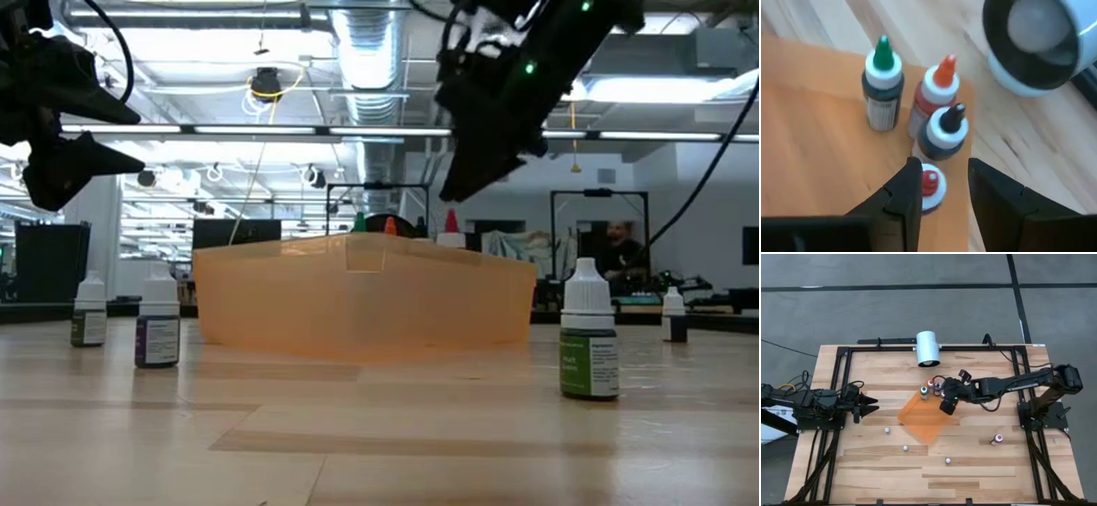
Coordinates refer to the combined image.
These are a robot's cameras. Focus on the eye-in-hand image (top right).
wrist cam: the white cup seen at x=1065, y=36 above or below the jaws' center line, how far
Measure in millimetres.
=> up: 59
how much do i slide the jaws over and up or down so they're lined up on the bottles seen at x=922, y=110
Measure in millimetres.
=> left: 11, then up: 2
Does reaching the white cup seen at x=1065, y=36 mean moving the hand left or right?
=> right
